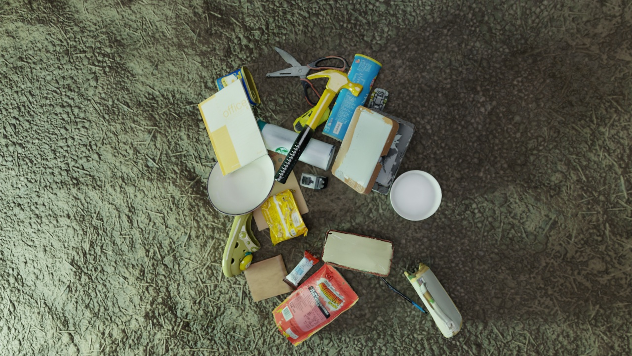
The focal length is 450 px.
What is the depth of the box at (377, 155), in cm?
104.3
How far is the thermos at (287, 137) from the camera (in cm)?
114.3
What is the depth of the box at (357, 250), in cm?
110.4
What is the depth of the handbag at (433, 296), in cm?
103.0
